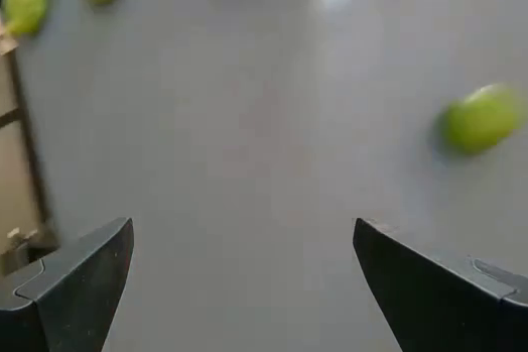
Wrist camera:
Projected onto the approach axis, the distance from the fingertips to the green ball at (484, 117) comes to 14 cm.
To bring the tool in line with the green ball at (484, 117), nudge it right.
